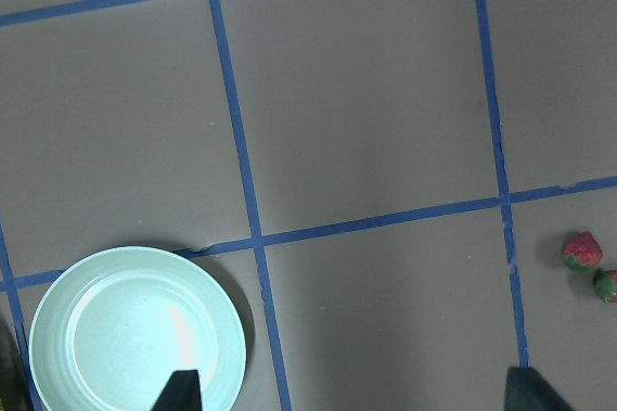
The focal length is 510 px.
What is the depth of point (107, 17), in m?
0.445
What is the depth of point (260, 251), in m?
0.466
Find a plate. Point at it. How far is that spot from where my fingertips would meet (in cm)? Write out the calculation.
Where the fingertips would meet: pixel (352, 381), depth ≈ 15.9 cm
Plate: pixel (131, 315), depth ≈ 46.2 cm
Forward = object depth - fingertip depth = 46.2 - 15.9 = 30.3 cm
Right of the fingertips ≈ -17.9 cm
Down from the fingertips ≈ 1.3 cm
Total distance = √(forward² + right² + down²) = √(30.3² + (-17.9)² + 1.3²) = 35.2 cm
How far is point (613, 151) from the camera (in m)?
0.468
